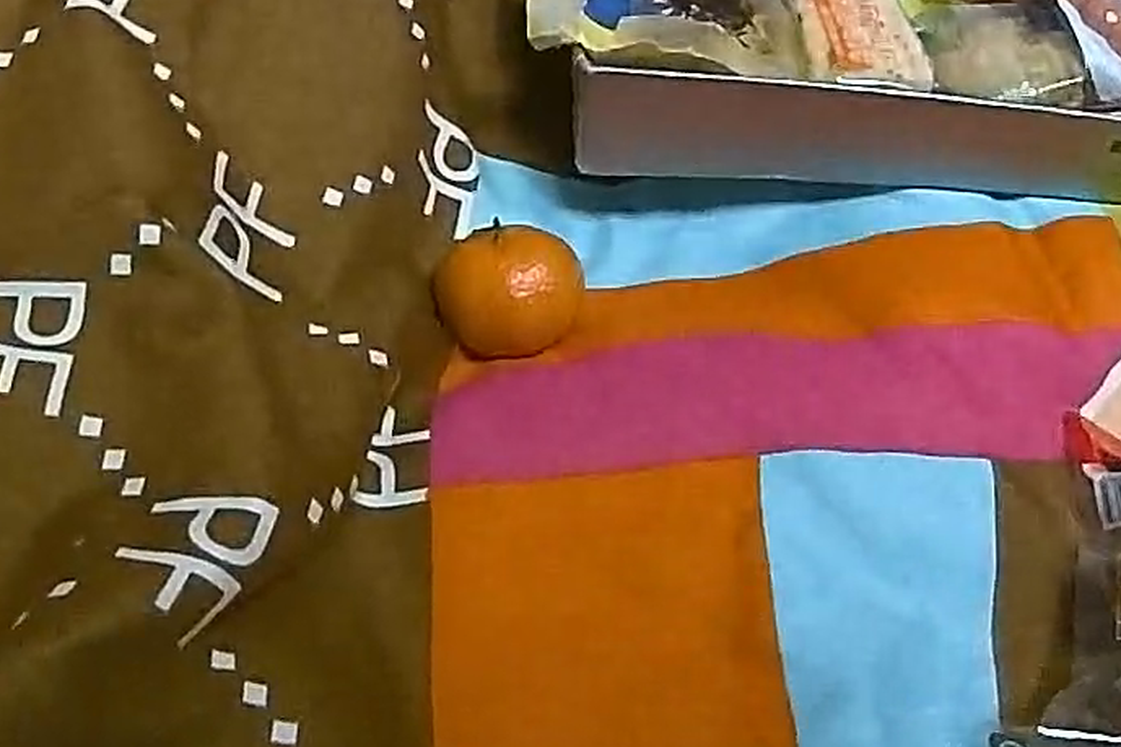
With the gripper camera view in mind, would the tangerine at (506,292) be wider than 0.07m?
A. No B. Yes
A. No
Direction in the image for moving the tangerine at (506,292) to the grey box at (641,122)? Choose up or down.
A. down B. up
B. up
